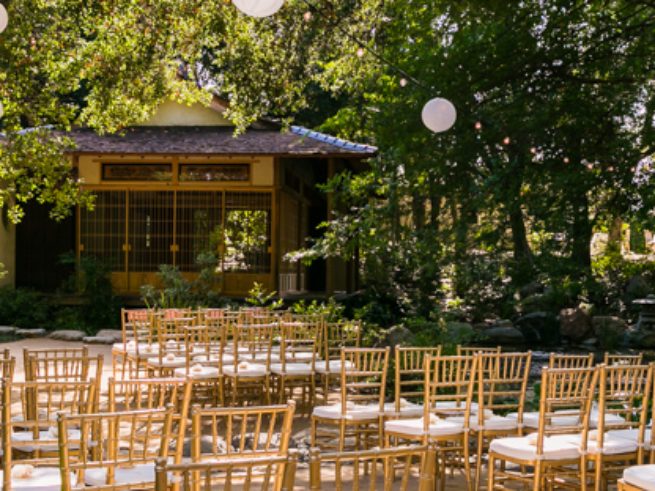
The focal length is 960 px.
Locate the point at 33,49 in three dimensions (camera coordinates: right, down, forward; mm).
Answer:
(-3026, -2017, 10401)

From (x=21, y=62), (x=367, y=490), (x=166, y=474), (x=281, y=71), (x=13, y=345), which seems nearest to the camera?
(x=166, y=474)

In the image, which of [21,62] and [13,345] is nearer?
[21,62]

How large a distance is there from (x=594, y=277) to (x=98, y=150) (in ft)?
30.2

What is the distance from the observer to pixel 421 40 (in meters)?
12.9

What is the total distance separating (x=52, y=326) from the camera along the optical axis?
59.2 ft

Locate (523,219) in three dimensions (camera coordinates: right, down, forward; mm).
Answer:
(2331, -302, 11284)

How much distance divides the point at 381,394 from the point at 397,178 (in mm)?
6369

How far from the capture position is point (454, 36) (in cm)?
1164

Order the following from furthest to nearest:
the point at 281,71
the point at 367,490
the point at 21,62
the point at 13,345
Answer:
1. the point at 13,345
2. the point at 281,71
3. the point at 21,62
4. the point at 367,490

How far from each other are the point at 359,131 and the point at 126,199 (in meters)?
5.79

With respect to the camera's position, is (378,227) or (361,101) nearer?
(378,227)

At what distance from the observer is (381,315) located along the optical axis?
1472cm

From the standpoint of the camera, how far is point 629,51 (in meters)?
10.9

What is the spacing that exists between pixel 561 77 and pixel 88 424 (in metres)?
8.23

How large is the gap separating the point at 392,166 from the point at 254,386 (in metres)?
3.92

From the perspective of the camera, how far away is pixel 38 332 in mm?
17171

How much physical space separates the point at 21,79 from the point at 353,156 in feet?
26.3

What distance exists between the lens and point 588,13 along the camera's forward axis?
10.8 m

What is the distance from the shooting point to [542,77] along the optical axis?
10885mm

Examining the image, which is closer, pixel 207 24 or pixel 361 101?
pixel 207 24

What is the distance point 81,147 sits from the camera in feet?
59.1

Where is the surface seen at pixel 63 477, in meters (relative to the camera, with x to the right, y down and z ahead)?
(-0.84, 0.74, 3.10)
